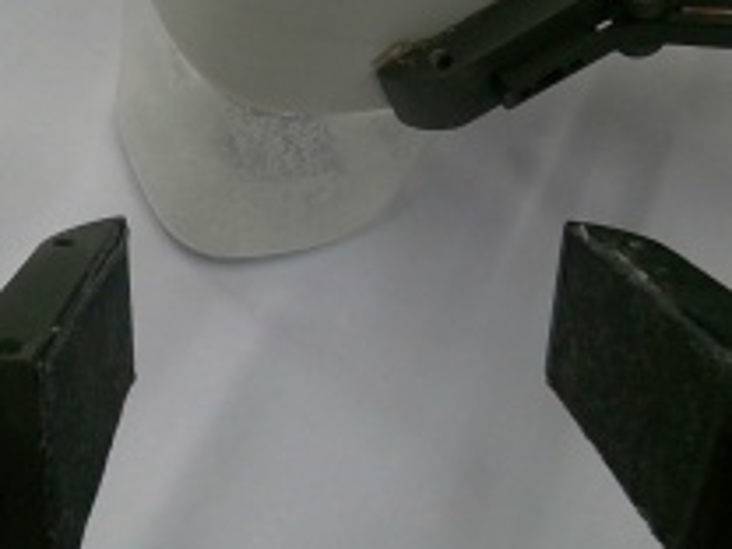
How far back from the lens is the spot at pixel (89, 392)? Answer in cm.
About 7.9 centimeters.
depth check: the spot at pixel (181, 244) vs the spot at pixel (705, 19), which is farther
Probably the spot at pixel (181, 244).
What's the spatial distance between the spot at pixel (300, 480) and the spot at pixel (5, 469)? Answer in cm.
Roughly 12.6 centimeters.
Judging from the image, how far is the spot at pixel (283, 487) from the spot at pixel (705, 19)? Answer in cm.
That's roughly 13.1 centimeters.
